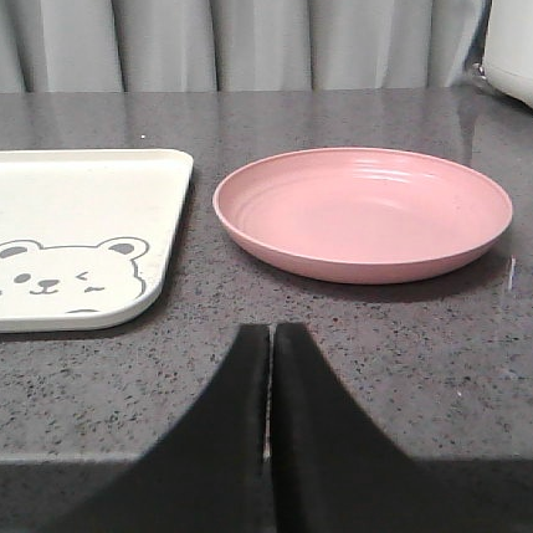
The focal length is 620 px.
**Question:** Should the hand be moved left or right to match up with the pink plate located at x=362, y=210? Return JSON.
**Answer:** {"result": "right"}

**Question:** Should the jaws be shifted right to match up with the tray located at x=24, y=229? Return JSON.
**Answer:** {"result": false}

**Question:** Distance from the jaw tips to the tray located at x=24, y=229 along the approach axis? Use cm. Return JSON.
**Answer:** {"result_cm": 30.1}

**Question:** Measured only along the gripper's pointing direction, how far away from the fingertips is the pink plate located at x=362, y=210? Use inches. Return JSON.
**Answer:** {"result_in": 12.5}

